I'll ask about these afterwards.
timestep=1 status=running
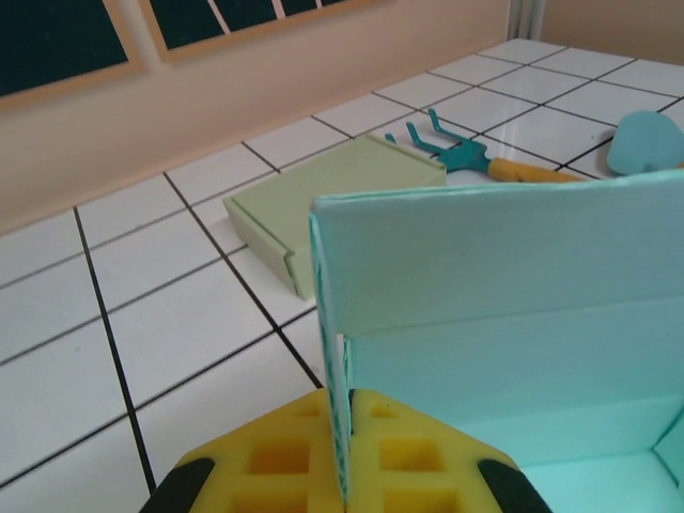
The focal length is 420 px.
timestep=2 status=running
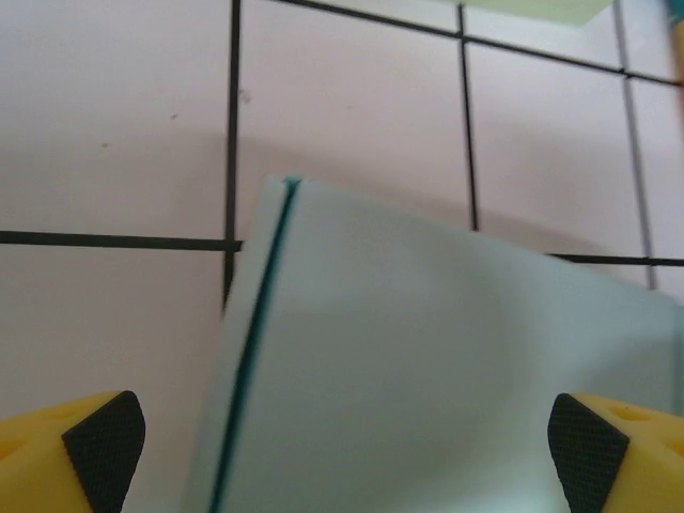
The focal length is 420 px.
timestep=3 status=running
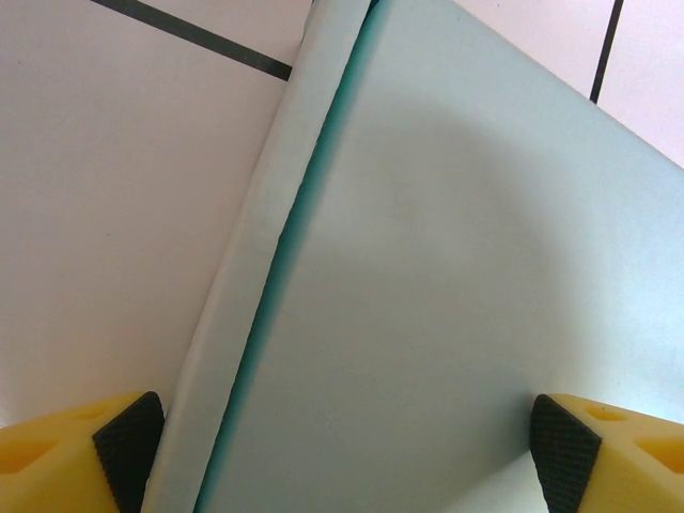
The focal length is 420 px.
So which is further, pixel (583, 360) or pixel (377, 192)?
pixel (583, 360)

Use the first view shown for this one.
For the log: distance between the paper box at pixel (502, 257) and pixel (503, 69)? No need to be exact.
0.60 meters

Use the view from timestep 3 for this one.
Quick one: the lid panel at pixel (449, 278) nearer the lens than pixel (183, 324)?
yes

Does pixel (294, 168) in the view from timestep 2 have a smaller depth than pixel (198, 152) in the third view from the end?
yes

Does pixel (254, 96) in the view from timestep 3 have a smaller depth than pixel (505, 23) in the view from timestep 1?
yes

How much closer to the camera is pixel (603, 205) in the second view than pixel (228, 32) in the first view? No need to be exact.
0.29 meters

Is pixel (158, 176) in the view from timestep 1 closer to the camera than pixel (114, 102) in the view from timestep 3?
no

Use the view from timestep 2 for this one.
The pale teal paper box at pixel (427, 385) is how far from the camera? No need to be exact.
0.12 meters

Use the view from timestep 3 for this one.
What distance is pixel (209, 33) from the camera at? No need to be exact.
0.10 meters

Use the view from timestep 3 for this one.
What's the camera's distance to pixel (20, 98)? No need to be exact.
0.08 meters

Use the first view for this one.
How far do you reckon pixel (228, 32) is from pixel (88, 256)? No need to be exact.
0.30 meters

